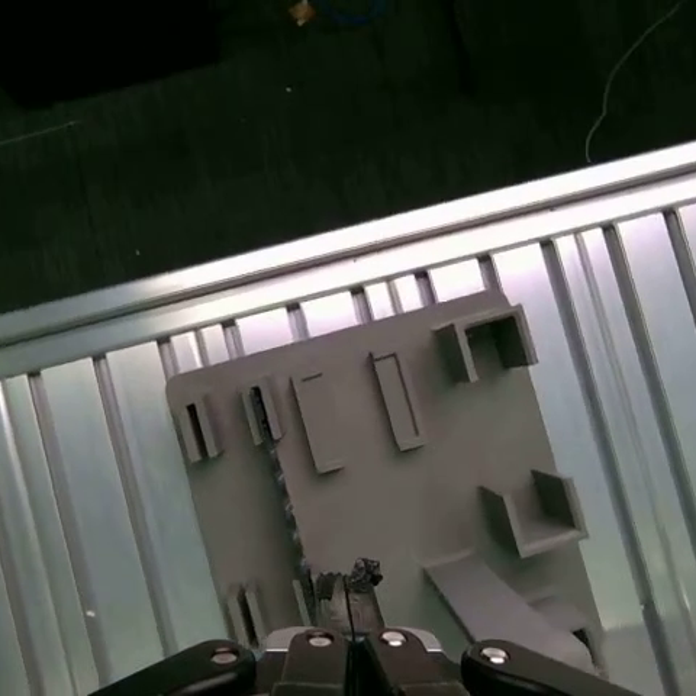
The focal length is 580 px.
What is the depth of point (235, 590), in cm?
31.4
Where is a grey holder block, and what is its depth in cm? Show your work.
Pixel: (537, 521)
Edges: (491, 526), (578, 498)
Size in the image = √((578 − 491)² + (526 − 498)²) = 91 px
Actual size ≈ 5.0 cm
Depth = focal length × actual size / size in the image = 580 × 5.0 / 91 = 31.9 cm
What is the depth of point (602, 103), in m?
1.214
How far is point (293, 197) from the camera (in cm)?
117.4
